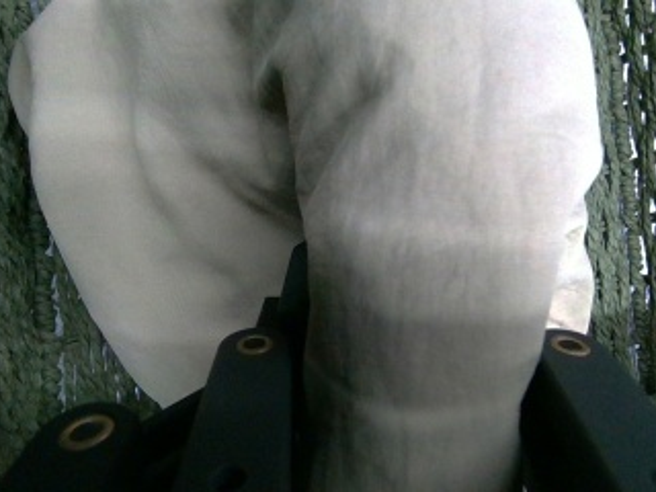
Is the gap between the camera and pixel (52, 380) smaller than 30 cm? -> Yes
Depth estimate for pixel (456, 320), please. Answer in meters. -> Pixel (456, 320) sits about 0.06 m away.
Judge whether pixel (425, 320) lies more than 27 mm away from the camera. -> Yes
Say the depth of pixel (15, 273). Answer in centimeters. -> That's 15 cm.
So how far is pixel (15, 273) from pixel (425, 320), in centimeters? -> Roughly 15 cm in a straight line.
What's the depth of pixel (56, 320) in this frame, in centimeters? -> I'd say 16 cm.
